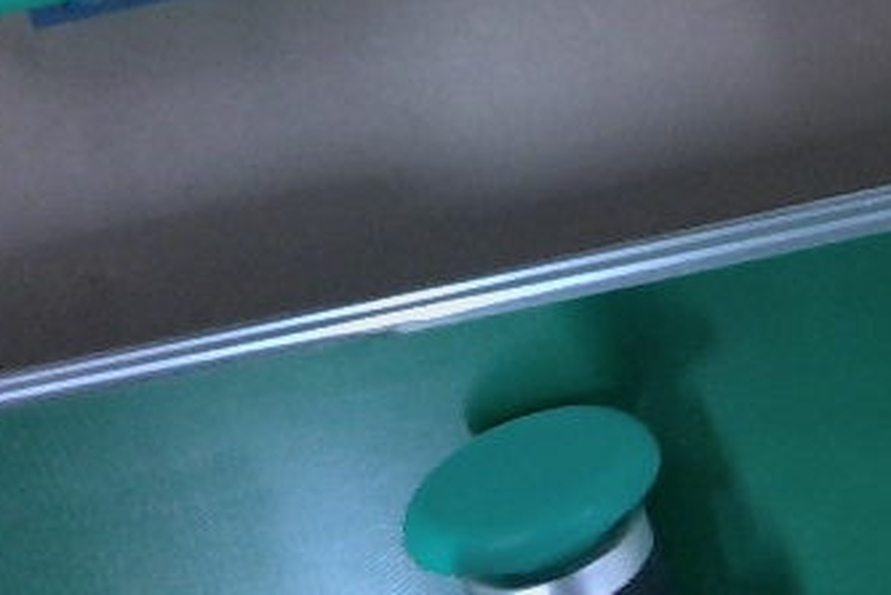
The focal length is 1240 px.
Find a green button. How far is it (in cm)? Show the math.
Pixel: (518, 502)
Edge pixels: (407, 538), (657, 454)
Size in the image = √((657 - 407)² + (538 - 454)²) = 264 px
Physical size ≈ 4.0 cm
Distance from the camera = focal length · physical size / size in the image = 1240 · 4.0 / 264 = 18.8 cm
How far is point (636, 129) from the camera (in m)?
0.255
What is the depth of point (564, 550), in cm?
18.1
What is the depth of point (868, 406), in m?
0.193
